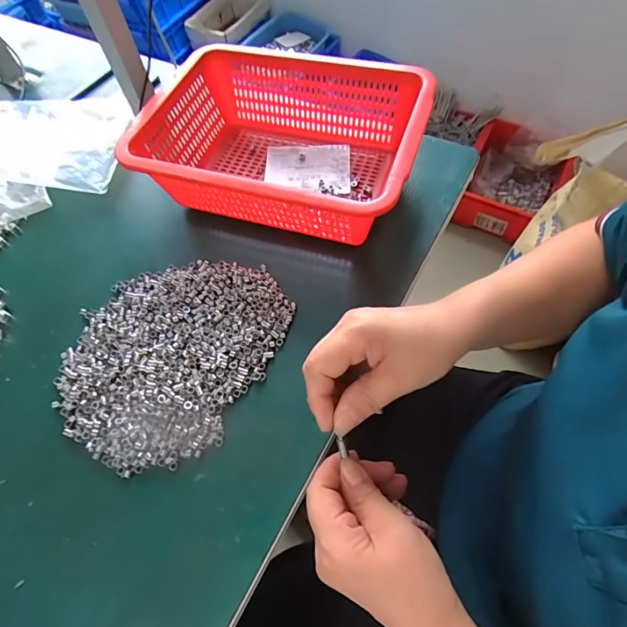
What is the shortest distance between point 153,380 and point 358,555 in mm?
244

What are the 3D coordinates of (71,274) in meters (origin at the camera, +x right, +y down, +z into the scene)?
(-0.293, -0.047, 0.484)

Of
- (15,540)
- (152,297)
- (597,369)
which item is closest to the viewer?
(597,369)

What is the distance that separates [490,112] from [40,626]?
6.023ft

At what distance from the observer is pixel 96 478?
350mm

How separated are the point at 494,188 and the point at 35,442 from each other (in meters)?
1.59

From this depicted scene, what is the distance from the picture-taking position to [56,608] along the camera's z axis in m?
0.31

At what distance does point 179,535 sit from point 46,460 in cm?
14.5

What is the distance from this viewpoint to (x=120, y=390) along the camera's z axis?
384mm

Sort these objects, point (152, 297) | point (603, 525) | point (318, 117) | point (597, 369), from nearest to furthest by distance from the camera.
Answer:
point (603, 525), point (597, 369), point (152, 297), point (318, 117)

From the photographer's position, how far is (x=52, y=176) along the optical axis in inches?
20.68

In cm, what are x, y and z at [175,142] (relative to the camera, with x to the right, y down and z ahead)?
(-18.4, -22.7, 53.2)

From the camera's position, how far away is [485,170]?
1.58 metres

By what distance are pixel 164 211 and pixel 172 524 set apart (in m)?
0.36

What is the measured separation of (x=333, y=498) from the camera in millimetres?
271

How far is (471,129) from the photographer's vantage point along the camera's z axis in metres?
1.58

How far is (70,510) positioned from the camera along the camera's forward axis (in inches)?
13.45

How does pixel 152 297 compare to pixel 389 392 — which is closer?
pixel 389 392

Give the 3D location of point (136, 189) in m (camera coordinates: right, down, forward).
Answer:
(-0.234, -0.164, 0.528)

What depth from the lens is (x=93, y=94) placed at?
0.64m

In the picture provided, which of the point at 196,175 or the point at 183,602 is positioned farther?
the point at 196,175

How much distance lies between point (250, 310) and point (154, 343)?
10.2 cm

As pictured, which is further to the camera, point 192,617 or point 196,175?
point 196,175
